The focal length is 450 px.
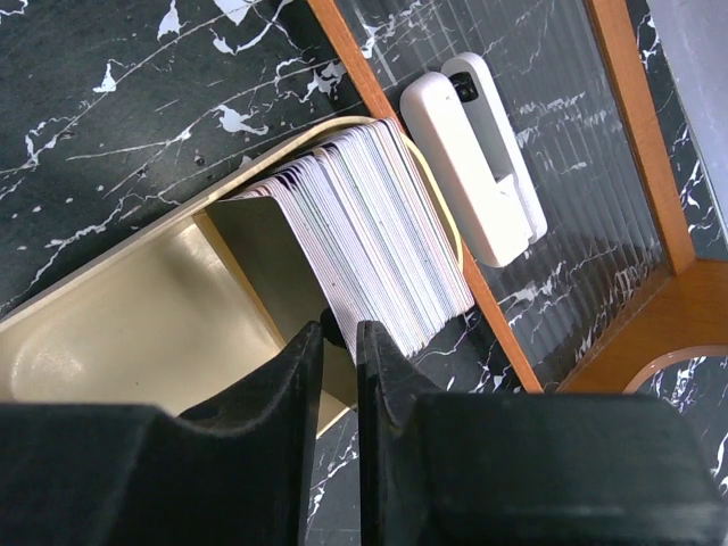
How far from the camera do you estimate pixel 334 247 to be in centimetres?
15.3

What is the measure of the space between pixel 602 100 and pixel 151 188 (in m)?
0.28

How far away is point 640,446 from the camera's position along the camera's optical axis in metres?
0.03

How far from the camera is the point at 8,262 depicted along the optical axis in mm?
157

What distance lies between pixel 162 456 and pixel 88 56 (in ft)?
0.59

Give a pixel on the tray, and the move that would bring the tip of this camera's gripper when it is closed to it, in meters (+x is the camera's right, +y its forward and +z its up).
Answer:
(137, 330), offset (-0.082, 0.027, -0.004)

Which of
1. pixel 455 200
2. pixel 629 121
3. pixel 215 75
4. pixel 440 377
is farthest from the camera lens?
pixel 629 121

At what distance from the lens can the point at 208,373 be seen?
19.3cm

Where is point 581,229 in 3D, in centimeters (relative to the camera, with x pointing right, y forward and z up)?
(14.8, 30.3, 3.3)

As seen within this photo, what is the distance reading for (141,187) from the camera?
0.17m

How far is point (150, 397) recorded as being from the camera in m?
0.18

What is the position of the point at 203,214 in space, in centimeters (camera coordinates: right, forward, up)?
(-6.5, 18.0, 2.5)

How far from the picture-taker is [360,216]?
0.16 meters

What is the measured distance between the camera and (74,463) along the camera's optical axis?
0.03m

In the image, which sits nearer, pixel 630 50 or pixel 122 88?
pixel 122 88

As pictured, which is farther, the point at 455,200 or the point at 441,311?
the point at 455,200

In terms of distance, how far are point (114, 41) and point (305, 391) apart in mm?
156

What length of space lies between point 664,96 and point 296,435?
0.39 meters
